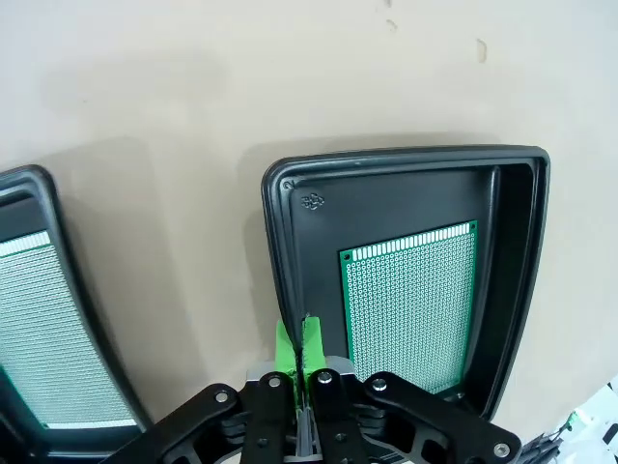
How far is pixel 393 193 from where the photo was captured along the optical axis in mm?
148

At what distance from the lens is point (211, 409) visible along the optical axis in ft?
0.294

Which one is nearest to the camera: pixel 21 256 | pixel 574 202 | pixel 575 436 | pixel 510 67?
pixel 21 256

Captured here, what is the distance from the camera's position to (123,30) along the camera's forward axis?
0.350ft

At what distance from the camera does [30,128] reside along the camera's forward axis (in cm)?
10.7

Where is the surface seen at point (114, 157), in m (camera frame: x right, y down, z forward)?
(-0.077, -0.032, 0.122)

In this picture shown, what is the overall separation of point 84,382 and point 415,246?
0.185 meters

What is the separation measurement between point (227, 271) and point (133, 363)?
0.071 meters

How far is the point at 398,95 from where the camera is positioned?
0.143 metres

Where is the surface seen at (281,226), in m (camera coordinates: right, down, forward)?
(-0.009, -0.003, 0.117)

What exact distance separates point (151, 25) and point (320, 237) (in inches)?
4.44

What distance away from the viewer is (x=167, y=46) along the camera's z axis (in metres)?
0.114

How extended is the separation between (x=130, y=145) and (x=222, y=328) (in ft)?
0.301

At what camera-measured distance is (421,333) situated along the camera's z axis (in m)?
0.177

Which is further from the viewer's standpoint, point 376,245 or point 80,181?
point 376,245

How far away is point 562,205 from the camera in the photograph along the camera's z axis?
194mm

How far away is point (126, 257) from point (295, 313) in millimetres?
76

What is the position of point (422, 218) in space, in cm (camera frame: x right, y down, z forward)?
(5.3, -0.8, 15.5)

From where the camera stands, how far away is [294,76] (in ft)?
0.429

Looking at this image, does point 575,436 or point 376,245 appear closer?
point 376,245

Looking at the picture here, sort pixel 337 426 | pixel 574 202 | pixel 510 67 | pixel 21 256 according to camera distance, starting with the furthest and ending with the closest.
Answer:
pixel 574 202
pixel 510 67
pixel 21 256
pixel 337 426

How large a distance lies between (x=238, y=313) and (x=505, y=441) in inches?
4.83
